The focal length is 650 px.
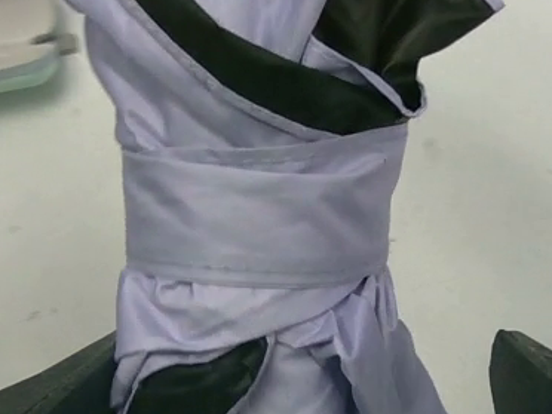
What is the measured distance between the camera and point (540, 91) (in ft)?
1.817

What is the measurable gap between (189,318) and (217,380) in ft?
0.038

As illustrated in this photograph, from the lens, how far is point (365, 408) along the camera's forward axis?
0.366ft

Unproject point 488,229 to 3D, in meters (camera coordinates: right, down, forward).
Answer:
(0.171, 0.018, 0.502)

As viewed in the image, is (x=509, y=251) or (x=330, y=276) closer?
(x=330, y=276)

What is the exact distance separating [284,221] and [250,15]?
34 mm

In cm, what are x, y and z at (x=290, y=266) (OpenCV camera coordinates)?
(0.3, 1.0, 11.0)

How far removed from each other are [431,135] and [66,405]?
48.4 centimetres

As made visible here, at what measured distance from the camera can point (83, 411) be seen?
0.111m

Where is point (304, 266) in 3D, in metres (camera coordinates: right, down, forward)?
(0.005, 0.010, 0.110)

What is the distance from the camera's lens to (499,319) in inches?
18.39

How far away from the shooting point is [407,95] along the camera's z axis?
0.116 m

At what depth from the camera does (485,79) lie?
0.567 m

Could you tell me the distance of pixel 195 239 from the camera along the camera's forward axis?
0.111 metres

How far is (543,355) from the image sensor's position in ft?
0.388

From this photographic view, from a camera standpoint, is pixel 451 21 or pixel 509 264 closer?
pixel 451 21

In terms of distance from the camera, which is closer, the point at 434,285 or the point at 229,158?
the point at 229,158

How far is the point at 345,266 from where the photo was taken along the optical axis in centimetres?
11.3

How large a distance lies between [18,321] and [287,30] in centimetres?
47.8

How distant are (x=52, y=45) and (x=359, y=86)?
57.9 centimetres

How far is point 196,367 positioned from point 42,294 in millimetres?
456
